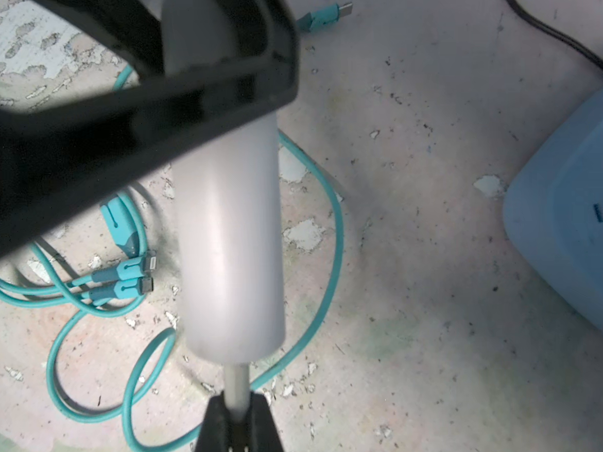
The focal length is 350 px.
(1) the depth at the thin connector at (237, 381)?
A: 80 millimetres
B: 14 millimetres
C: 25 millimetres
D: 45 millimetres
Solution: A
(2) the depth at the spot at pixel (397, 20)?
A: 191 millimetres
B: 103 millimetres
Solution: A
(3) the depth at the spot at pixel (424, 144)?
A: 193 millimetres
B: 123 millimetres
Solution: A
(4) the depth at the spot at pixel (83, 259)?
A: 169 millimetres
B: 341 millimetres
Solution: A
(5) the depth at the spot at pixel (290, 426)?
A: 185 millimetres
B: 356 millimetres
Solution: A
